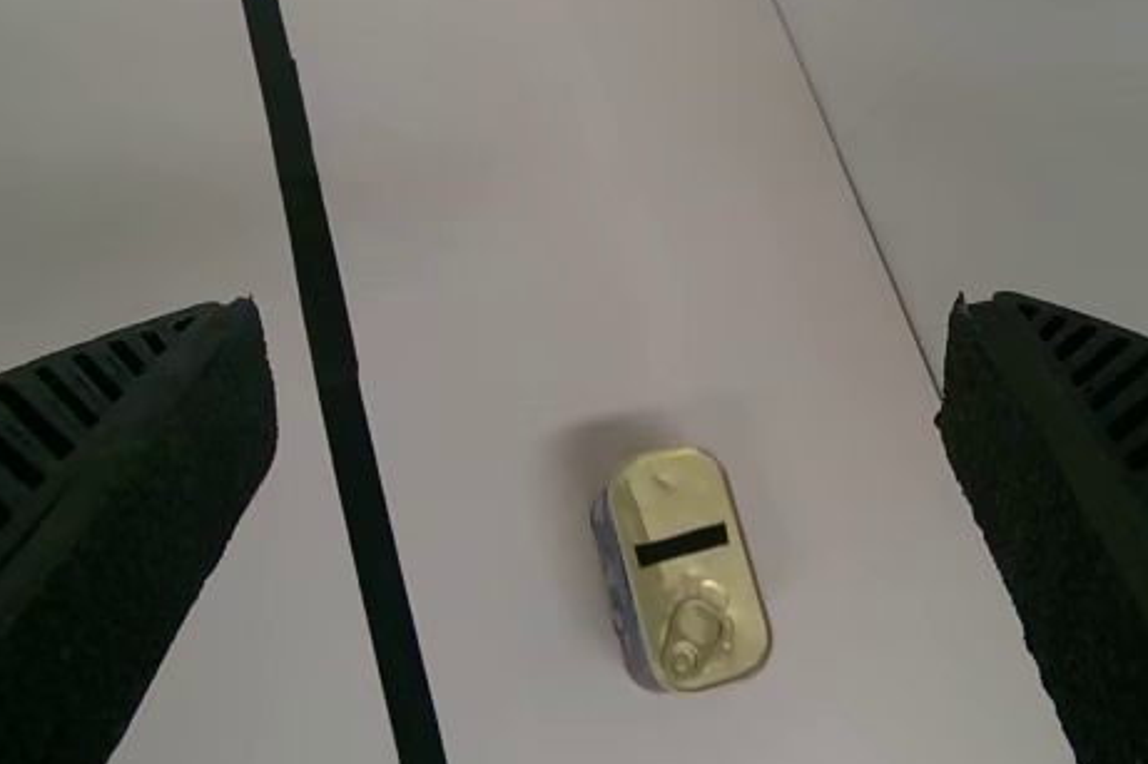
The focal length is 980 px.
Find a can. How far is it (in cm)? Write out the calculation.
Pixel: (691, 623)
Endpoints: (643, 454), (710, 688)
Size in the image = sqrt((710 - 643)**2 + (688 - 454)**2) = 243 px
True size ~ 10.0 cm
Depth = focal length * true size / size in the image = 980 * 10.0 / 243 = 40.3 cm
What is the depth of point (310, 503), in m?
0.42
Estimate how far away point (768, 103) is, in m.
0.61
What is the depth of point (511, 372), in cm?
48.0
